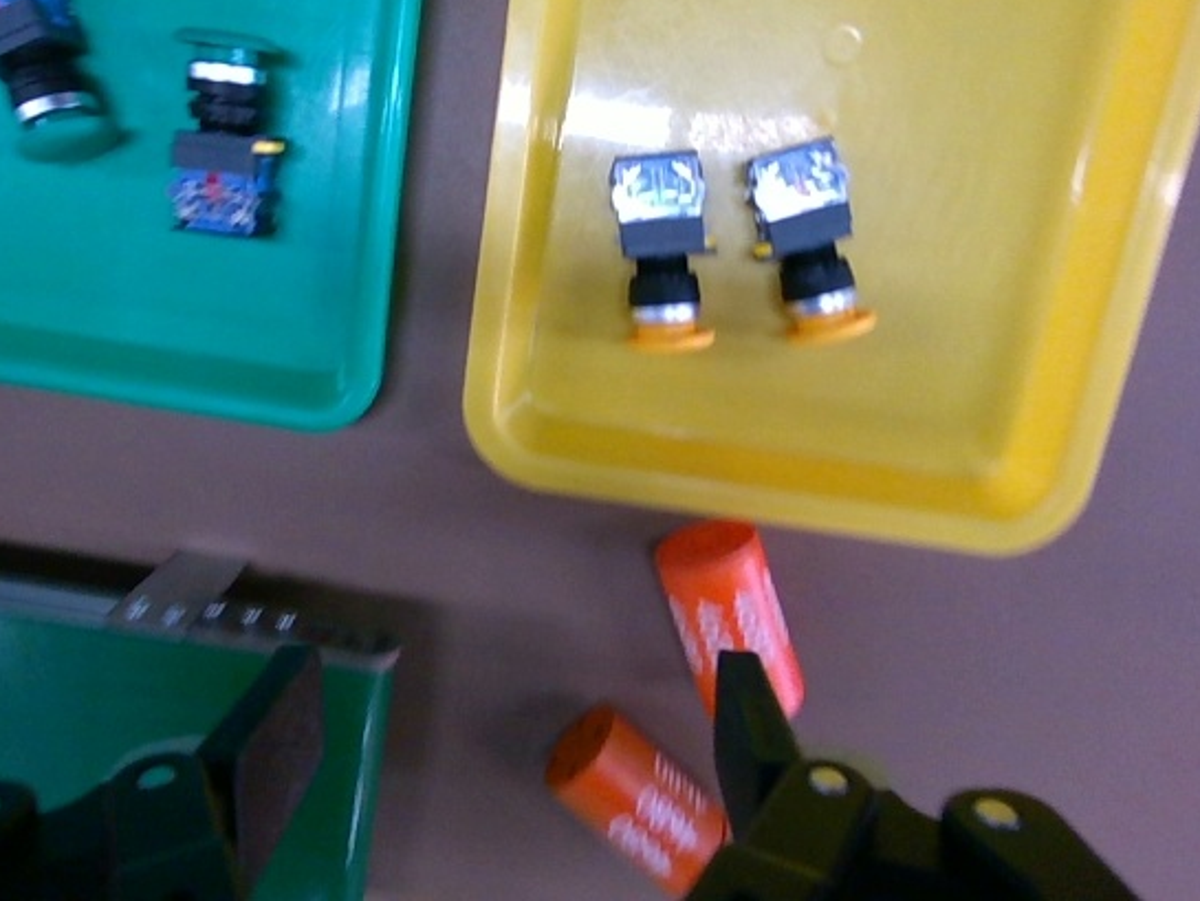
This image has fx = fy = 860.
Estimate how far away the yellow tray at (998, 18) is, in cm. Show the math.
Real size ≈ 26.6 cm
Edges: (498, 122), (1173, 203)
Size in pixels = sqrt((1173 - 498)^2 + (203 - 122)^2) = 680 px
Distance from the camera = focal length * real size / size in pixels = 860 * 26.6 / 680 = 33.6 cm
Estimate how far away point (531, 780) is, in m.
0.42
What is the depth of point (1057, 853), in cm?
9.5
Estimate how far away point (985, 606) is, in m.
0.40
